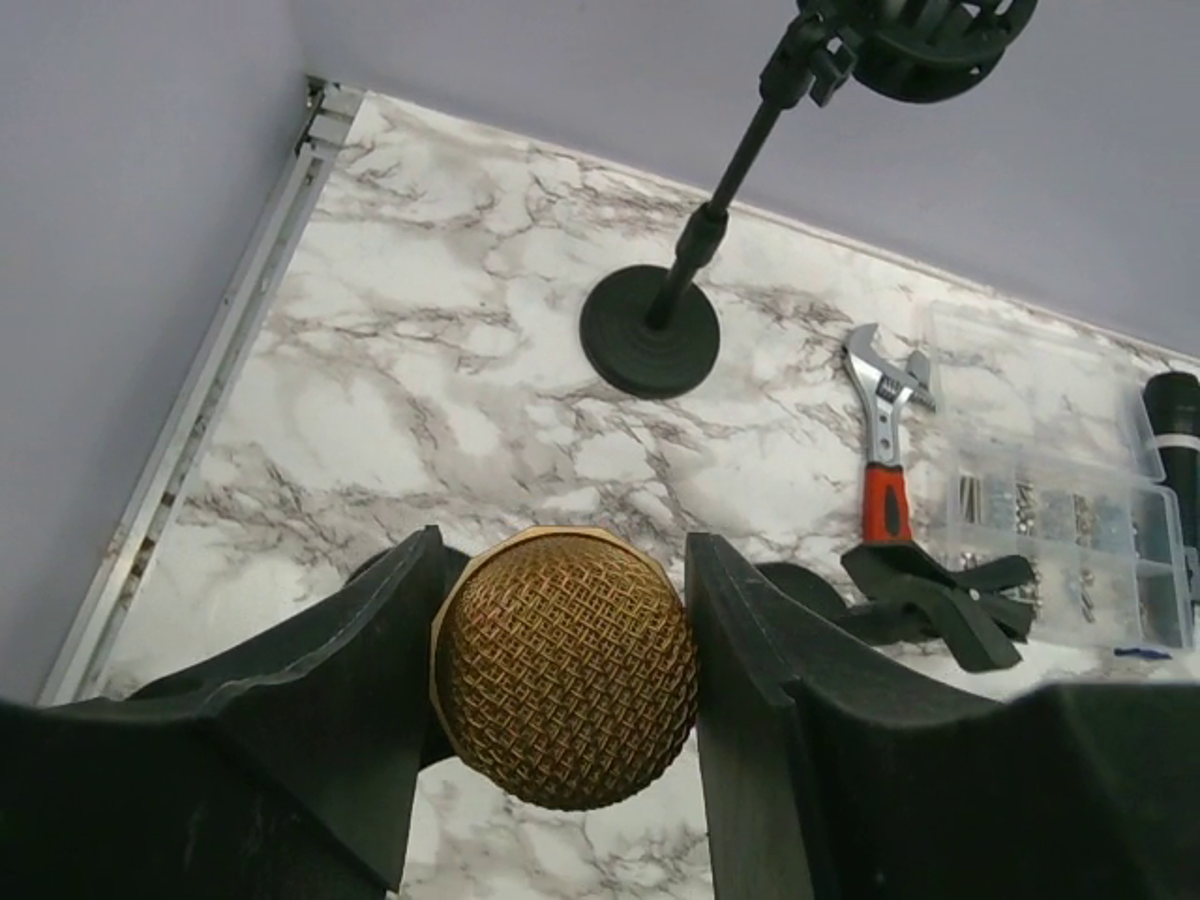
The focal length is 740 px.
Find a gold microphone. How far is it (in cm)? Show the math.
Pixel: (565, 651)
Edge pixels: (564, 529), (564, 809)
Span in the image = 809 - 529 = 280 px
Actual span ≈ 4.7 cm
Distance = focal length × actual span / span in the image = 740 × 4.7 / 280 = 12.4 cm
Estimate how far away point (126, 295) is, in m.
0.432
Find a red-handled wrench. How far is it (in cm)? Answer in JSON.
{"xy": [885, 385], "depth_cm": 58.8}
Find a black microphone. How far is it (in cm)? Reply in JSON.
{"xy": [919, 51], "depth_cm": 31.0}
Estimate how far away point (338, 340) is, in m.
0.521
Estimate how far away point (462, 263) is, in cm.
56.0
